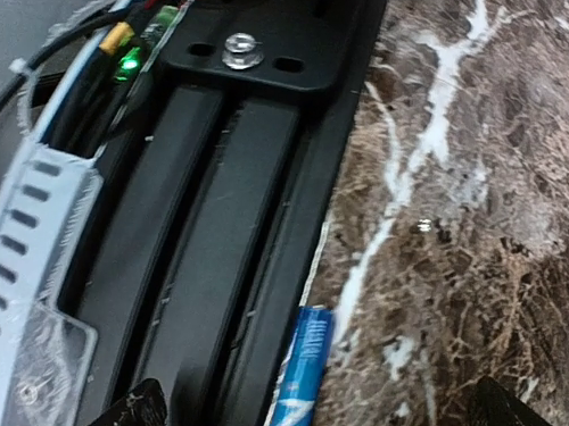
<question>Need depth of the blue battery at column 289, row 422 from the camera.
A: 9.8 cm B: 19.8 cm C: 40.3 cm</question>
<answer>A</answer>
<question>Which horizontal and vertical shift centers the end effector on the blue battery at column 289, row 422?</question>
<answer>left 0.8 cm, then down 0.9 cm</answer>
